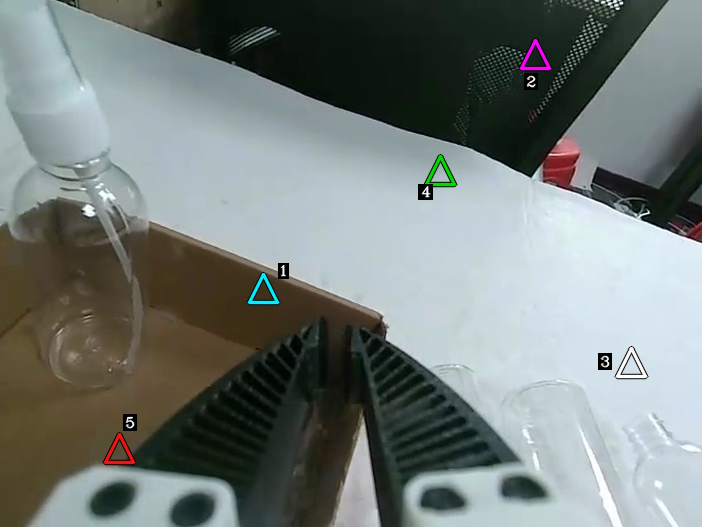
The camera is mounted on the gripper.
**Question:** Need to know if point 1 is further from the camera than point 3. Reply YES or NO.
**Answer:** NO

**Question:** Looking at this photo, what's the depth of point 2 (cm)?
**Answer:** Roughly 47.3 centimetres.

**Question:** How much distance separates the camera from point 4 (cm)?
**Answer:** Maybe 41.9 centimetres.

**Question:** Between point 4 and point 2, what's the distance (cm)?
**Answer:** Looks like 16.5 centimetres.

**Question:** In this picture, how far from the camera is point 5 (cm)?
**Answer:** 19.5 centimetres from the camera.

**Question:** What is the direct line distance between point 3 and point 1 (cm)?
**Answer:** That's roughly 24.0 centimetres.

